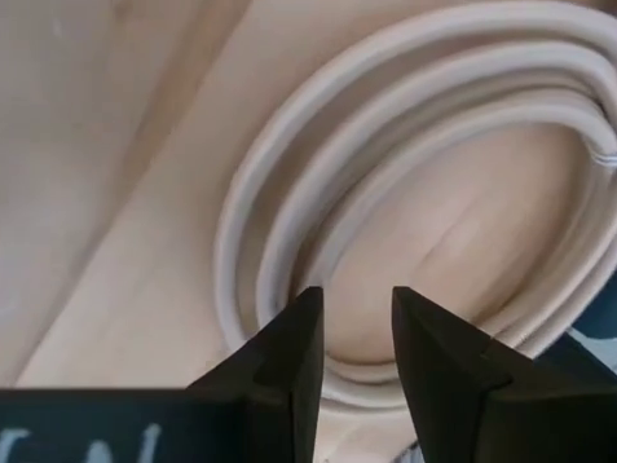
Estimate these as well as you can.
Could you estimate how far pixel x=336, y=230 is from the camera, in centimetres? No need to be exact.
11 centimetres
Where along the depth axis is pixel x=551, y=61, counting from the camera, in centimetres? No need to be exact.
11 centimetres
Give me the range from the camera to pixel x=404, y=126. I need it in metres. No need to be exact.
0.11 metres
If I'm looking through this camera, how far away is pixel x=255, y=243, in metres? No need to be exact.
0.12 metres
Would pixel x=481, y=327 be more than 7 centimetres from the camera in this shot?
yep
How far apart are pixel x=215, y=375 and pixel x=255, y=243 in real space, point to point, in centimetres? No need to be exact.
6 centimetres
